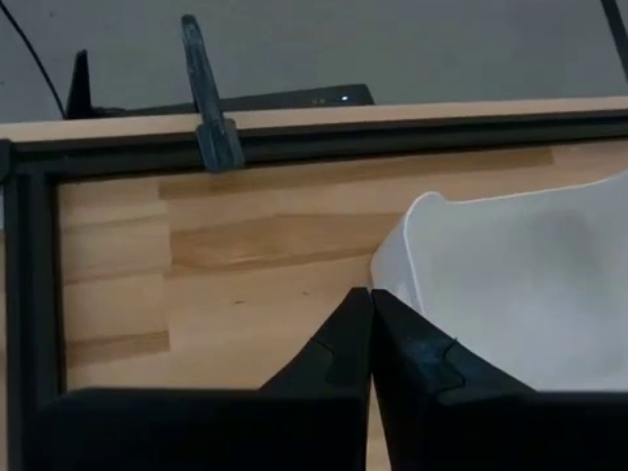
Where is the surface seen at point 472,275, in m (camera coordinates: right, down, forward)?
(0.109, 0.027, 0.285)

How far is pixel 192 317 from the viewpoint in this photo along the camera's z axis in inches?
10.08

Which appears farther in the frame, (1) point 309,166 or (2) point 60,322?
(1) point 309,166

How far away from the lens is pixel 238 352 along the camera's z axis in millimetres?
255

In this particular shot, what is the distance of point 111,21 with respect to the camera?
1.20 metres

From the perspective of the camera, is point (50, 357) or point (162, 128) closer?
point (50, 357)

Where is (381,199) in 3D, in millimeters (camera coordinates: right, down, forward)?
(47, -25, 292)

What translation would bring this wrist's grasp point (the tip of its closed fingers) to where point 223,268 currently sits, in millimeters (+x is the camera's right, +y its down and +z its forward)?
(-72, 1, 157)

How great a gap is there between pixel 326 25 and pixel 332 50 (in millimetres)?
89

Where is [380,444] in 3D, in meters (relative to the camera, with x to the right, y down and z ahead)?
(0.040, 0.127, 0.254)

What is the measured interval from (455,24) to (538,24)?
325mm

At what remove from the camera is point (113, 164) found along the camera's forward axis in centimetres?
25.9

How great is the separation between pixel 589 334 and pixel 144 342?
298 mm

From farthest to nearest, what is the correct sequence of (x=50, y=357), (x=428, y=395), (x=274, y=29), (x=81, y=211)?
1. (x=274, y=29)
2. (x=81, y=211)
3. (x=50, y=357)
4. (x=428, y=395)

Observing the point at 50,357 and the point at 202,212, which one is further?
the point at 202,212

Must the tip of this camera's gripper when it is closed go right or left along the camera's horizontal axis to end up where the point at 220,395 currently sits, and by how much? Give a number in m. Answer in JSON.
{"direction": "left", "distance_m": 0.024}

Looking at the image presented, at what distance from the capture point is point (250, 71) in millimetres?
1229

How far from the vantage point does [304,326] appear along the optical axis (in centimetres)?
26.4

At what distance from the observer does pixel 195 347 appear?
252mm

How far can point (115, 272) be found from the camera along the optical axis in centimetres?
25.6

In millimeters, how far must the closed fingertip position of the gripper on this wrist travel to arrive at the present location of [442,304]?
184

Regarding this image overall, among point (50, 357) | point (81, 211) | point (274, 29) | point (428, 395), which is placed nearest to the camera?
point (428, 395)

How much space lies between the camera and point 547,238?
0.30 meters

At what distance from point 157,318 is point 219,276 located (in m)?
0.04

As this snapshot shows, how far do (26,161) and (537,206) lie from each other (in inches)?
12.91

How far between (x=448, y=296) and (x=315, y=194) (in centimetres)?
11.2

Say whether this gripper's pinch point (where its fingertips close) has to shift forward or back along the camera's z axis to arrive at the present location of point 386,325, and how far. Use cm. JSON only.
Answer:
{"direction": "back", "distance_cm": 2.6}
